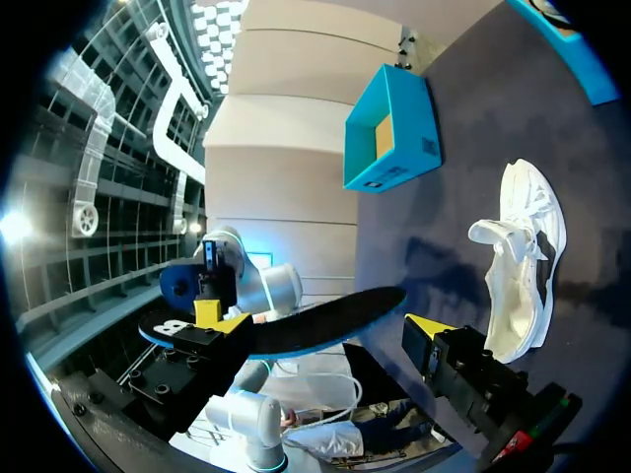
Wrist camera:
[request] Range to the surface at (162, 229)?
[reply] 176.8 in.
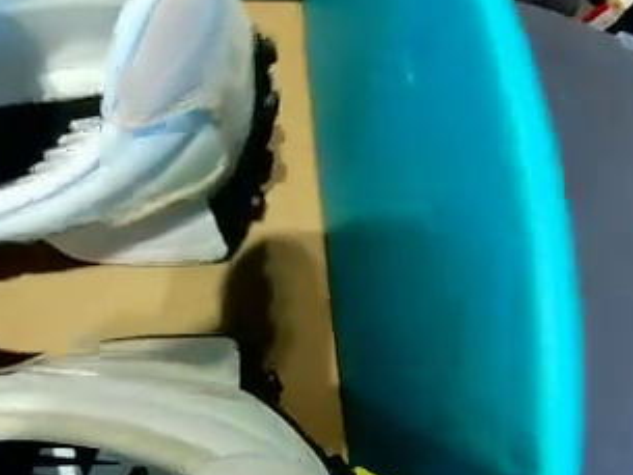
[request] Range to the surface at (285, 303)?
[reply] 7.5 in.
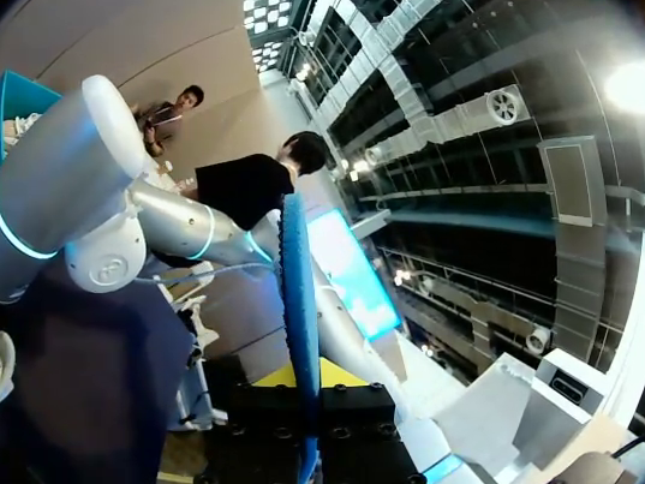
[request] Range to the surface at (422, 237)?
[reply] 206.7 in.
